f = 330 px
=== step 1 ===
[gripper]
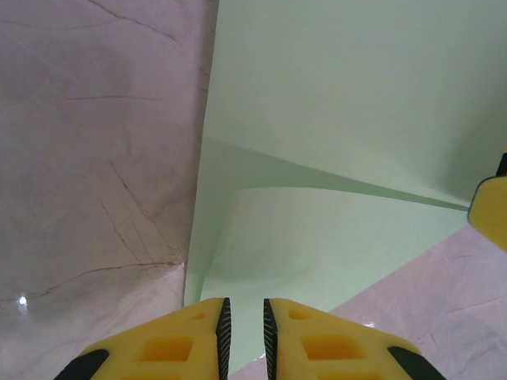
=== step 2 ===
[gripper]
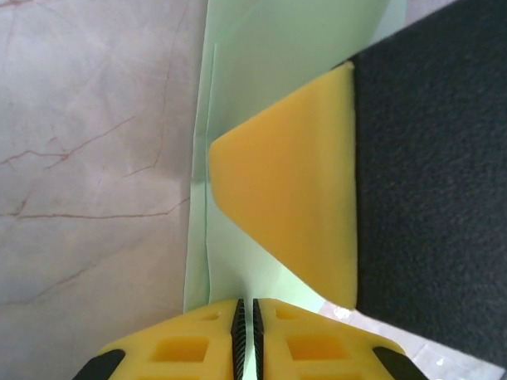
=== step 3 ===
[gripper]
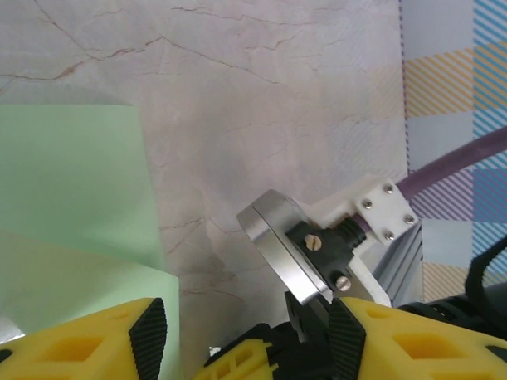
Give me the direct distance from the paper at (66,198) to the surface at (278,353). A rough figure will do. Close to 4 inches.
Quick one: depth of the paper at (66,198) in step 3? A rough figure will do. Approximately 4 inches.
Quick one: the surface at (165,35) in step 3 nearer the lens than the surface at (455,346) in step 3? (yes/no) no
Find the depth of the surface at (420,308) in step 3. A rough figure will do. 6 inches.
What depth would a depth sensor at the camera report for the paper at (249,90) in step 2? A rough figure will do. Roughly 4 inches.
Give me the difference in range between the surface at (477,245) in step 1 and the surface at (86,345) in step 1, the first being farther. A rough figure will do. 4 inches.
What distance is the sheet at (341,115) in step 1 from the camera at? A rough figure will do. Approximately 5 inches.
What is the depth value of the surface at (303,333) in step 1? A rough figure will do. Approximately 3 inches.
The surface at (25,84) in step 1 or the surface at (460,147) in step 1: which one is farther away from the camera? I think the surface at (460,147) in step 1.
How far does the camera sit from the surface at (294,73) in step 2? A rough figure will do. It's 4 inches away.
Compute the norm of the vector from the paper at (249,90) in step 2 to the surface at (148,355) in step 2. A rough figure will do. Roughly 3 inches.
